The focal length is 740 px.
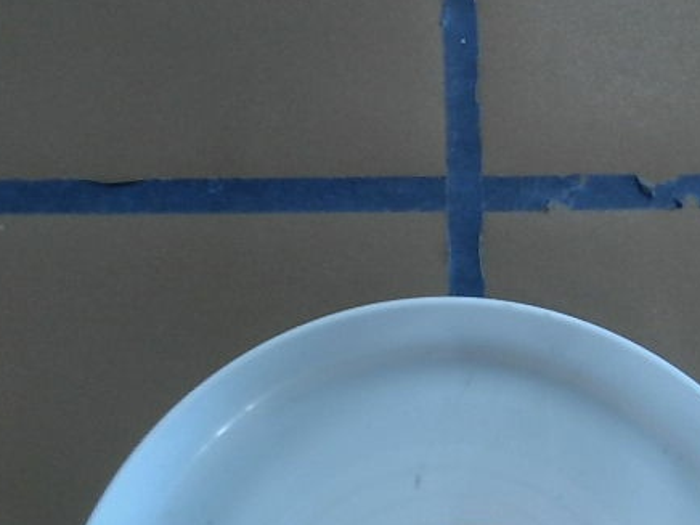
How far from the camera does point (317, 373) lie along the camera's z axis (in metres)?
0.188

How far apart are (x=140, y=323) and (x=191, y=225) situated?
0.030 meters

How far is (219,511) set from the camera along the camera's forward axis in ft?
0.626

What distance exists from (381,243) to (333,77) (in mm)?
49

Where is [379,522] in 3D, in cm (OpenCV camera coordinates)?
(0.8, 6.7, 18.8)

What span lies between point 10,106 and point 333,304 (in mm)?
107

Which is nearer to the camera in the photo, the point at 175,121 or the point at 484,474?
the point at 484,474

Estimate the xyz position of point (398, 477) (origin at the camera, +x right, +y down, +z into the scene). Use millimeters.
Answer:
(13, 56, 189)

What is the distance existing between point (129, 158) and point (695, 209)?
0.157 m

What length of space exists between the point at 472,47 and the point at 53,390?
148 mm

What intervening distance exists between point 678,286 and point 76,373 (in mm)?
163

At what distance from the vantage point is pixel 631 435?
7.18 inches

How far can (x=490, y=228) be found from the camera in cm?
20.1

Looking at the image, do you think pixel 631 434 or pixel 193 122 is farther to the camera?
pixel 193 122

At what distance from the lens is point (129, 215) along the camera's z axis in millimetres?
211

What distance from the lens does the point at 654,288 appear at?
0.194 m

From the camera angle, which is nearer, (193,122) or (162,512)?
(162,512)

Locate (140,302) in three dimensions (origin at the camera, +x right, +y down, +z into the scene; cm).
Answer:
(-5.6, 1.1, 20.7)

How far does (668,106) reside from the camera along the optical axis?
202 millimetres

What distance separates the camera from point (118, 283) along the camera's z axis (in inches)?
8.19

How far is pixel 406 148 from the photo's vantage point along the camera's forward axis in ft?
0.679
